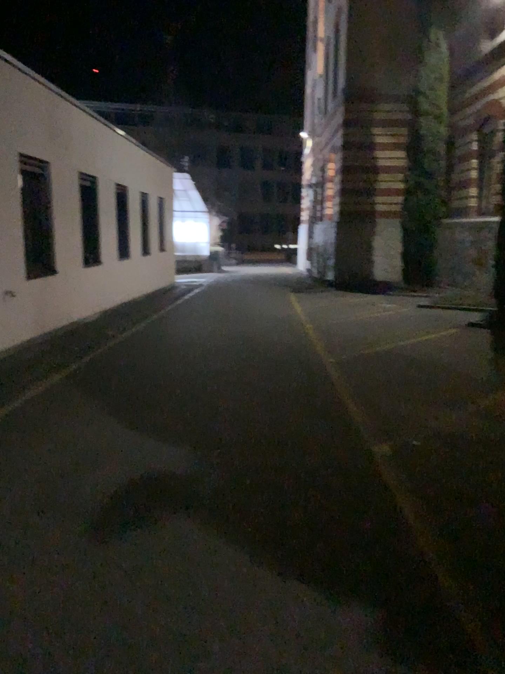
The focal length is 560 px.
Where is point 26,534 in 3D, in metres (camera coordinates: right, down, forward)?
(-1.22, 1.11, 3.04)

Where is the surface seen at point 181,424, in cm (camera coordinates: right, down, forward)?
(-61, 82, 491)

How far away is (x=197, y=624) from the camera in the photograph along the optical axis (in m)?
2.27

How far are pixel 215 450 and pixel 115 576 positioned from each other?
173 centimetres

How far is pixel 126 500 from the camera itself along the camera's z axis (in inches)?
135

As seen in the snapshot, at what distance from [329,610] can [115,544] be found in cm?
116

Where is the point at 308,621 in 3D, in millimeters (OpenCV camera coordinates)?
(229, 1185, 2287)

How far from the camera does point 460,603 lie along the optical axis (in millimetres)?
2408

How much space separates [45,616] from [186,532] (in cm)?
87

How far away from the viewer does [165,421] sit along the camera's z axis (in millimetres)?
4977

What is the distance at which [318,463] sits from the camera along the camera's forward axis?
4004 mm

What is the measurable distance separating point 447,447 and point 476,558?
5.24 feet

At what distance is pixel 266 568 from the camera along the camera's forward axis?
8.77 feet

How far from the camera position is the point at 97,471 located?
3893 mm

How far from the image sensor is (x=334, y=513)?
324 cm

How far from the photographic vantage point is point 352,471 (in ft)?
12.6
